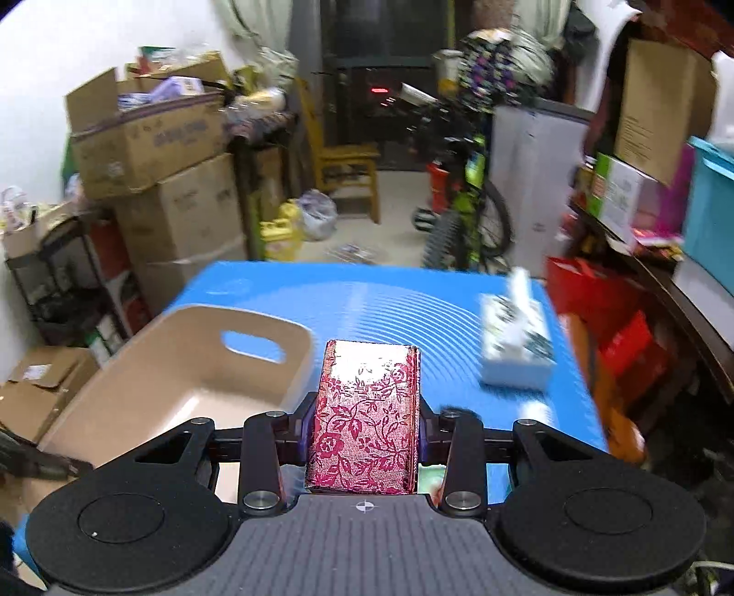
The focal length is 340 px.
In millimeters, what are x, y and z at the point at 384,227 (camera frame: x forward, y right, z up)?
(2004, 107, 567)

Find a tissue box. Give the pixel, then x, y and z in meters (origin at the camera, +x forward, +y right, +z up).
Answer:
(514, 339), at (0.366, 0.168, -0.021)

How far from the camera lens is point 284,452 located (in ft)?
0.303

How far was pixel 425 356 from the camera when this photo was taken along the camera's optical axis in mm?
461

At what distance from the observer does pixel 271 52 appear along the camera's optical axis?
1.373 m

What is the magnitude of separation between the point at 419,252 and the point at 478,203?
28.52 inches

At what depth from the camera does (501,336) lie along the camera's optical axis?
0.379 meters

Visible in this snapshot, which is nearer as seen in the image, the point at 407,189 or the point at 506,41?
the point at 506,41

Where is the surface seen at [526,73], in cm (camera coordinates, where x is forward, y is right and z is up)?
(130.3, 84.0, 130.4)

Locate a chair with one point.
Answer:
(344,165)

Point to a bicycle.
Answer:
[464,216]

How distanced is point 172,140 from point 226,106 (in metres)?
0.505

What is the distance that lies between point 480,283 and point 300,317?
328 millimetres

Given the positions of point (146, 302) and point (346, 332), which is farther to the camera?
point (146, 302)

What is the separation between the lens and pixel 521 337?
36.5cm

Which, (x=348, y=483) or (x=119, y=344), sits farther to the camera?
(x=119, y=344)

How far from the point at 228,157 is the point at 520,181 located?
1224 millimetres

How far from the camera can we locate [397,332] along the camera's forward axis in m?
0.503

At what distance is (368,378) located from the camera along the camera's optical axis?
118 mm

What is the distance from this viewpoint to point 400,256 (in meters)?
1.677
